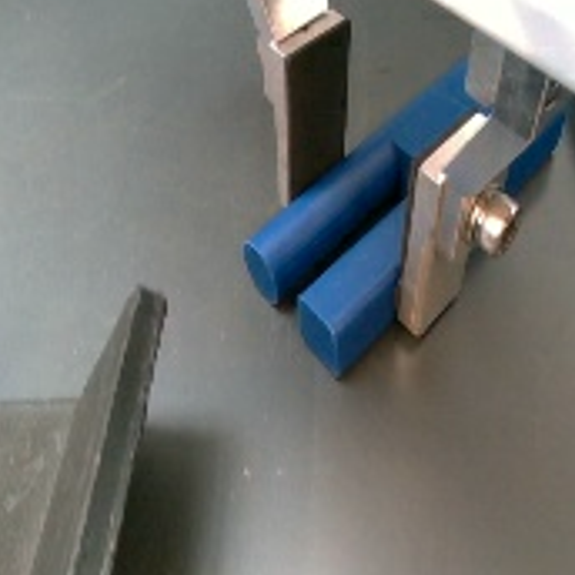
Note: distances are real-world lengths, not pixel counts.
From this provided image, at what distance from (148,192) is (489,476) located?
0.126 meters

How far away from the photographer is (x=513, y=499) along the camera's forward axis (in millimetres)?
112

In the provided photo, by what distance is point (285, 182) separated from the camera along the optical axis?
0.158m

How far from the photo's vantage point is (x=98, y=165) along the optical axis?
0.627 feet

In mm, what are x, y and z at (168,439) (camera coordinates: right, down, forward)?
(-29, 28, 131)

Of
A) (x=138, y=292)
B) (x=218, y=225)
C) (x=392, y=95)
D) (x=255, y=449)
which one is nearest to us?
(x=138, y=292)

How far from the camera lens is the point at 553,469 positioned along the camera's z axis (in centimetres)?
11.4

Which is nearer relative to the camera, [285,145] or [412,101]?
[285,145]

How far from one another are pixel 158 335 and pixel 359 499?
0.052 m

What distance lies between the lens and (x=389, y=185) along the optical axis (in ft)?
0.552

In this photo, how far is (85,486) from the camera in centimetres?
8.7

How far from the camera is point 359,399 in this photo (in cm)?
13.0

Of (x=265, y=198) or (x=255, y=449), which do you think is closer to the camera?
(x=255, y=449)

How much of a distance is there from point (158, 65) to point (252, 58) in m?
0.038

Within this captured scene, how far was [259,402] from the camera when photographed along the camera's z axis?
13.3 cm

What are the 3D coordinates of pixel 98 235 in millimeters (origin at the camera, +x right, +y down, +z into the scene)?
(-59, -12, 172)

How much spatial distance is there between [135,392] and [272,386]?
47mm

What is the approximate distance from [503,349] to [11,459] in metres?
0.122

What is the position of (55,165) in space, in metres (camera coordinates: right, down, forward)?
(-0.081, -0.032, 0.193)

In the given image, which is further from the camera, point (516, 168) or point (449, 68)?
point (449, 68)

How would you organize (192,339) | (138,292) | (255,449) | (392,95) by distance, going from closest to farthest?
(138,292) < (255,449) < (192,339) < (392,95)

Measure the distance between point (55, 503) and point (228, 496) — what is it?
3.7cm

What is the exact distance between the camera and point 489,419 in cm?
12.3
